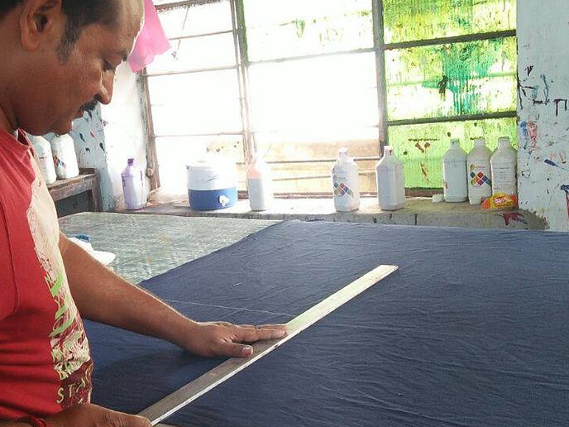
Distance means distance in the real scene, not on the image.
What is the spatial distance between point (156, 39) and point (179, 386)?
3037mm

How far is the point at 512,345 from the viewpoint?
49.3 inches

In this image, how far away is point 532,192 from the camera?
3391 mm

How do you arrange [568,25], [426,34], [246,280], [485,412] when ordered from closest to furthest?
1. [485,412]
2. [246,280]
3. [568,25]
4. [426,34]

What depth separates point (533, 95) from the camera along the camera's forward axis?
10.9ft

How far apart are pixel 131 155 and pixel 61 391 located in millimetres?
3705

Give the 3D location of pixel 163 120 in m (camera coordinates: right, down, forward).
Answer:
(-0.74, -0.57, 4.62)

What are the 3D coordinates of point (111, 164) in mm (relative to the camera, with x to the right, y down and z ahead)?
(-1040, -294, 4488)

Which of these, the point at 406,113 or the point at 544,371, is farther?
the point at 406,113

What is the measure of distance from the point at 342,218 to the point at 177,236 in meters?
1.62

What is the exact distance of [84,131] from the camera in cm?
452

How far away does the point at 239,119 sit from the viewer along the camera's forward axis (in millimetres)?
4322

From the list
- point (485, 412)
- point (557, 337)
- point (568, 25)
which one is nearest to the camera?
point (485, 412)

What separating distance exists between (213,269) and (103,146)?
109 inches

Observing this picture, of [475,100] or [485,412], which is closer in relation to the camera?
[485,412]

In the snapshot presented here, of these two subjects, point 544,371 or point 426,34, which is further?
point 426,34

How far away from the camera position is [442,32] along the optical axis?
3.71m

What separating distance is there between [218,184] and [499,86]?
151cm

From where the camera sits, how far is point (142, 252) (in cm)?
212

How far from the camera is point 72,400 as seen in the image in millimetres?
1029

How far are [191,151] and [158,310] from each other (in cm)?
327

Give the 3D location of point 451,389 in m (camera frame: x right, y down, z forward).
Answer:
(0.24, 0.26, 1.11)

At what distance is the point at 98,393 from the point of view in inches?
46.7
